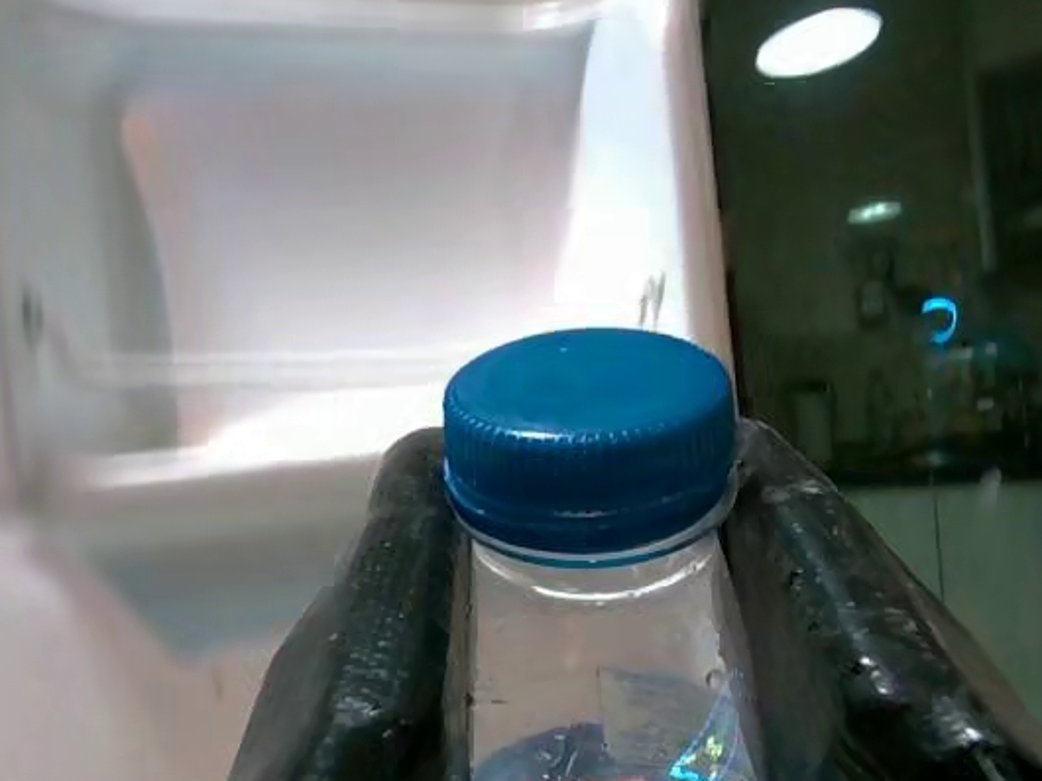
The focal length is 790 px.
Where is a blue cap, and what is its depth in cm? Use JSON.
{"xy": [590, 439], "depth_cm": 6.8}
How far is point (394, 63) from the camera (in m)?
0.261
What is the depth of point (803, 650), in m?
0.064
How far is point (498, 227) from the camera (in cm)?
26.9
